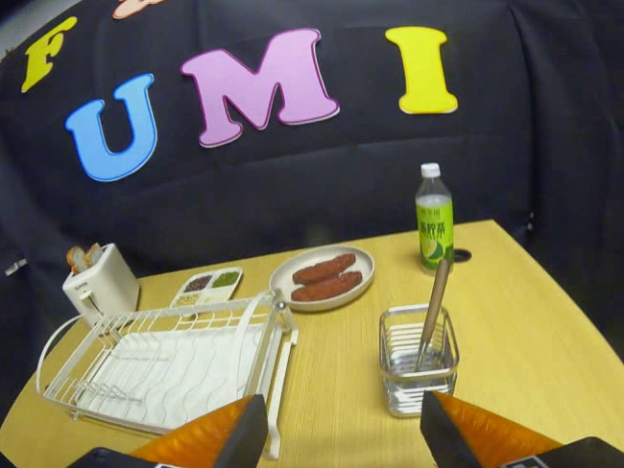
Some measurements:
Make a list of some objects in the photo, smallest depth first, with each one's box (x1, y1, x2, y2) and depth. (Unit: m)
wire utensil basket: [379, 304, 460, 417], 0.300 m
white dish rack: [36, 292, 299, 459], 0.431 m
green plastic bottle: [416, 163, 454, 270], 0.469 m
white toaster: [62, 244, 139, 326], 0.529 m
brown sausage: [291, 271, 363, 302], 0.550 m
pink letter M: [180, 29, 339, 148], 0.570 m
brown sausage: [292, 253, 355, 285], 0.605 m
white round plate: [269, 246, 374, 312], 0.607 m
yellow letter I: [385, 27, 458, 114], 0.640 m
white divided sauce dish: [168, 267, 242, 307], 0.641 m

